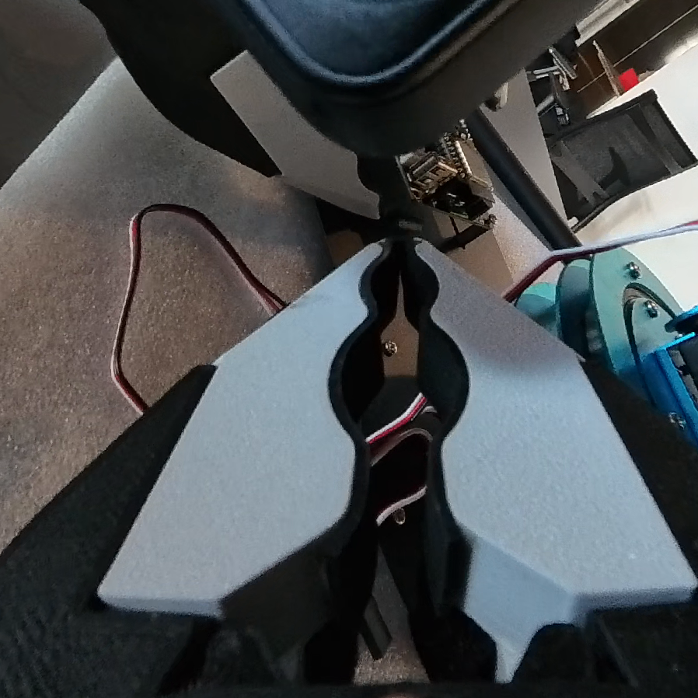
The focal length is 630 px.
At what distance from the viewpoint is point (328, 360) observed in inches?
3.84

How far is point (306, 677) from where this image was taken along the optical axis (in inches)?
5.77

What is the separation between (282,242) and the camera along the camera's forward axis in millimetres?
205

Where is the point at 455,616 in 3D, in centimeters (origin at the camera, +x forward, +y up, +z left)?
(17.2, -7.1, -3.0)

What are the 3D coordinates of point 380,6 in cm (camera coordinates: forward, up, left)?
(5.4, 3.1, -0.3)

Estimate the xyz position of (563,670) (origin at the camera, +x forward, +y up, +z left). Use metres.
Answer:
(0.058, -0.029, -0.020)

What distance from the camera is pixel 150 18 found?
12.6 cm

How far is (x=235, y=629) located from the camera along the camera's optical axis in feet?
0.218

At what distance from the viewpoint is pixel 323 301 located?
111mm

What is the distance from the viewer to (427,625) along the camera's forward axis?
17.1 cm

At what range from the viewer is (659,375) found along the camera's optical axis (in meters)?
0.173

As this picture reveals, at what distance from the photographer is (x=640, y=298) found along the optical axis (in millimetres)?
196
